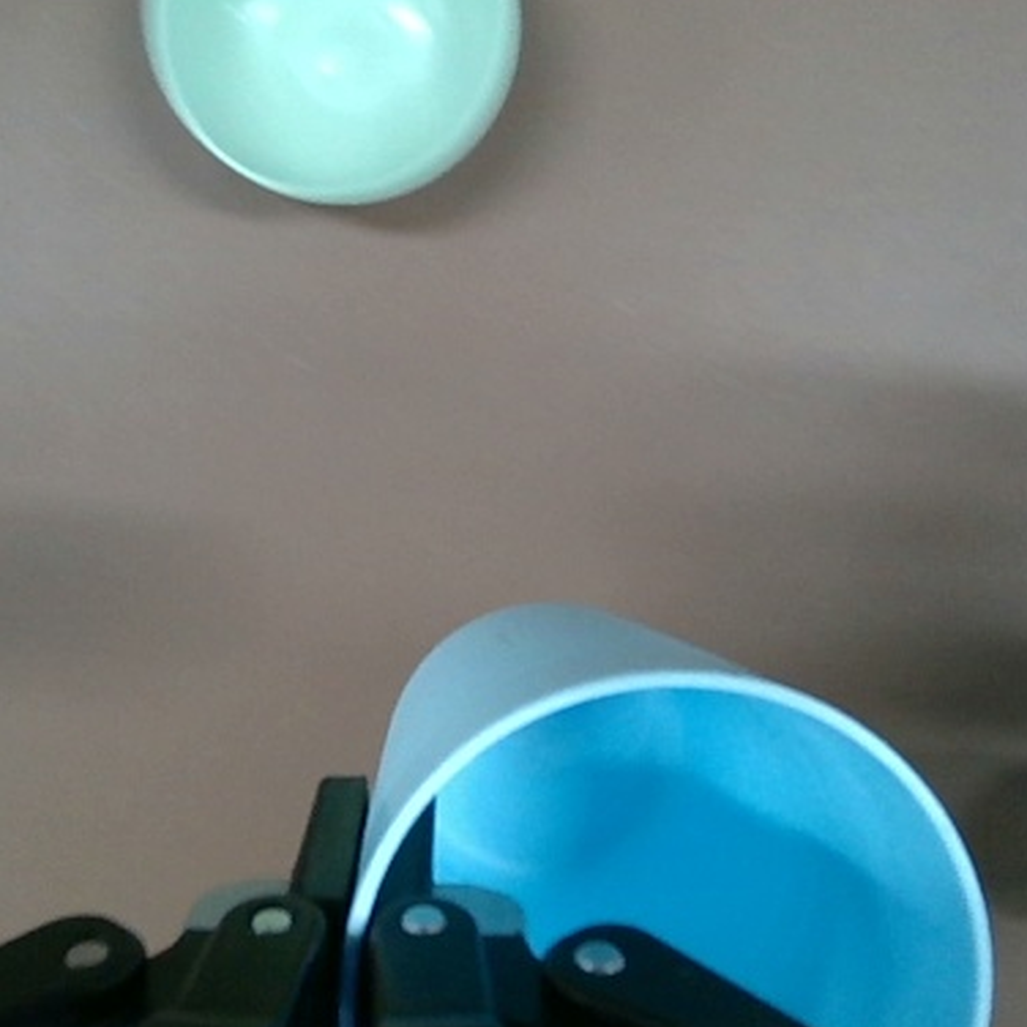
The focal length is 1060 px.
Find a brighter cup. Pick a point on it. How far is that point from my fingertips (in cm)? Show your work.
Where the fingertips would meet: at (373, 879), depth ≈ 16.4 cm
Brighter cup: at (615, 779), depth ≈ 20.4 cm
Forward = object depth - fingertip depth = 20.4 - 16.4 = 4.0 cm
Right of the fingertips ≈ 4.4 cm
Down from the fingertips ≈ -0.4 cm
Straight-line distance = √(forward² + right² + down²) = √(4.0² + 4.4² + (-0.4)²) = 6.0 cm
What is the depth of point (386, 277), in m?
0.458
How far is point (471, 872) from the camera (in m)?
0.202
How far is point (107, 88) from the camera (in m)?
0.447
